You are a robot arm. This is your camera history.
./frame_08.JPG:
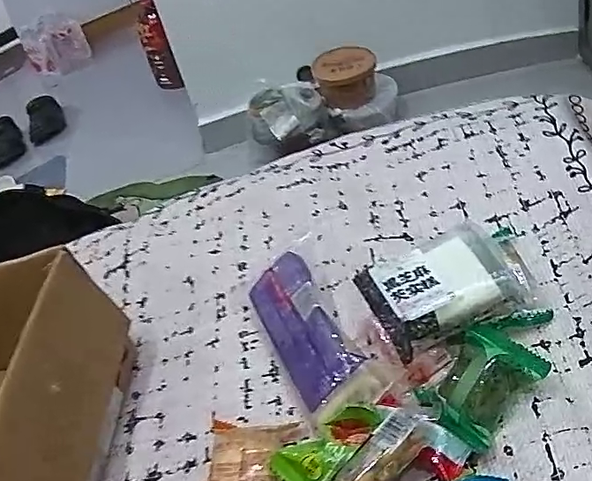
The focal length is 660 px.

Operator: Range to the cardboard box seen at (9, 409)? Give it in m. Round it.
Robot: 0.31
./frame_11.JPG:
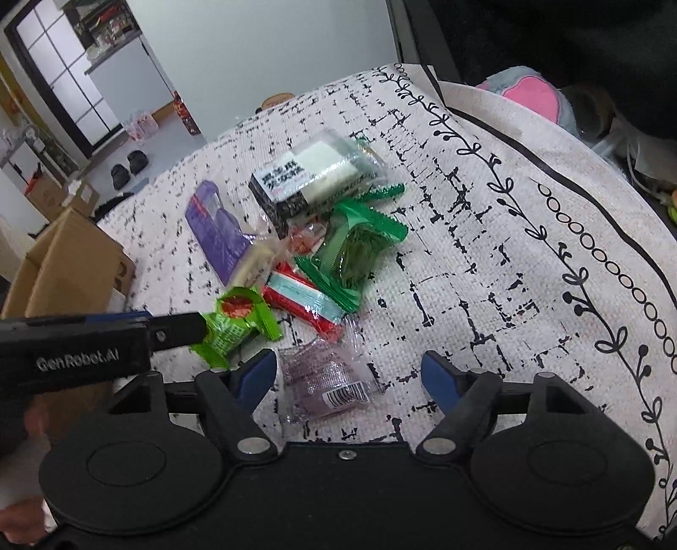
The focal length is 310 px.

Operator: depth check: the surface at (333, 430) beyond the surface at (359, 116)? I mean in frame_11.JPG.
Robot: nope
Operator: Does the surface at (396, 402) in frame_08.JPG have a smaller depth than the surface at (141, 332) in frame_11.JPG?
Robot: nope
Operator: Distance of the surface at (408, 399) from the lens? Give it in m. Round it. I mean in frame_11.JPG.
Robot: 0.15
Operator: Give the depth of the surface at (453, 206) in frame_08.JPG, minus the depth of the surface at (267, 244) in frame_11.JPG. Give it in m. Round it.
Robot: 0.24
